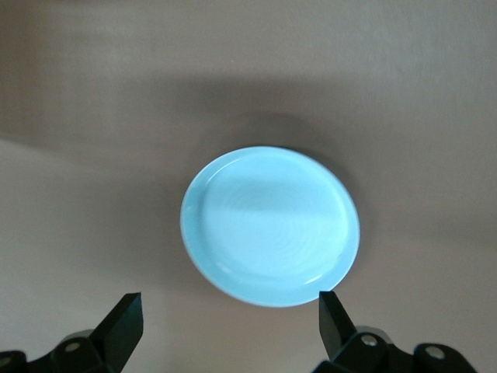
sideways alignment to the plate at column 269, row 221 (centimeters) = right: 3.3
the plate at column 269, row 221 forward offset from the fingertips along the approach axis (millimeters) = 160
